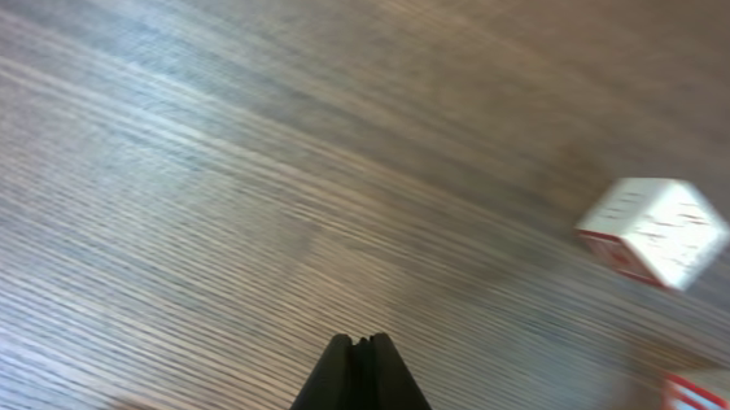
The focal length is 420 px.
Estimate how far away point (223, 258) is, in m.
0.17
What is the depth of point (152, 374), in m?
0.17
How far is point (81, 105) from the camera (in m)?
0.16
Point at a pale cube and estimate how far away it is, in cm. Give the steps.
Location: (652, 227)
Edges: (617, 271), (695, 188)
Apparent size = sqrt((695 - 617)^2 + (271 - 188)^2) = 114 px
True size: about 4.3 cm
Distance = focal length * true size / apparent size = 420 * 4.3 / 114 = 15.8 cm
